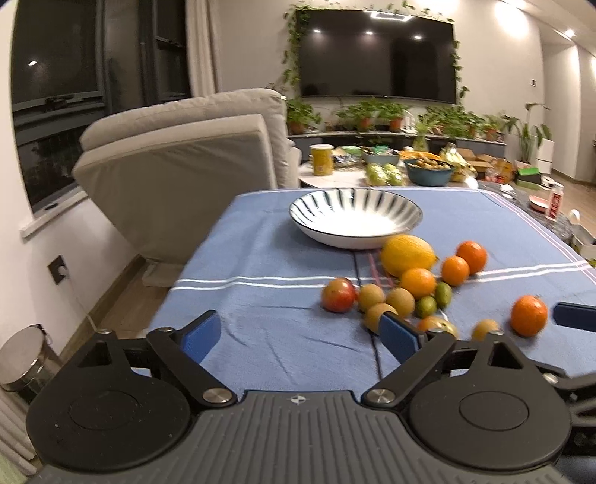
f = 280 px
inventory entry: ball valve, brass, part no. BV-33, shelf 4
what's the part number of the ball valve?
the ball valve's part number is BV-33.
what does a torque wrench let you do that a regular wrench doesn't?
it lets you tighten a bolt to a specific torque.
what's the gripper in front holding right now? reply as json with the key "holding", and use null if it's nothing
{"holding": null}
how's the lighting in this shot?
bright indoor ceiling lights
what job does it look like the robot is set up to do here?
probably putting fruit in the bowl
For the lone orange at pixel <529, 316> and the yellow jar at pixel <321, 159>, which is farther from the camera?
The yellow jar.
